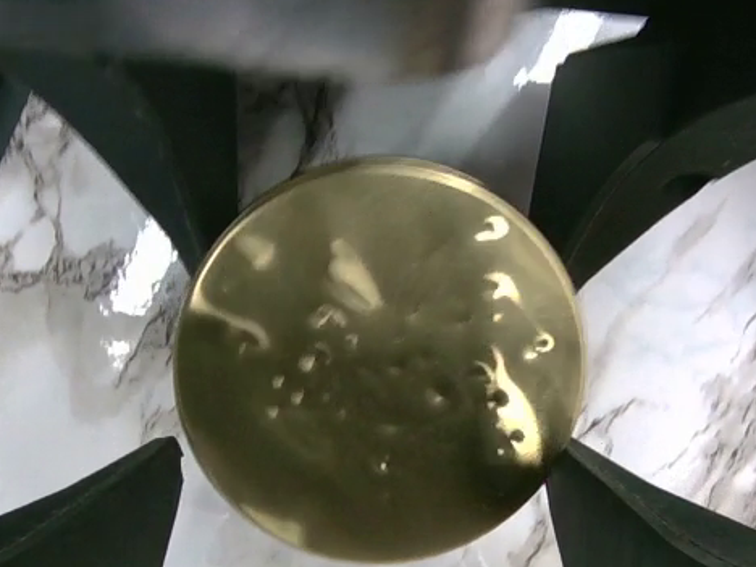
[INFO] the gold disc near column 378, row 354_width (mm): 80
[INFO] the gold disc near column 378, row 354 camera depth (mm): 123
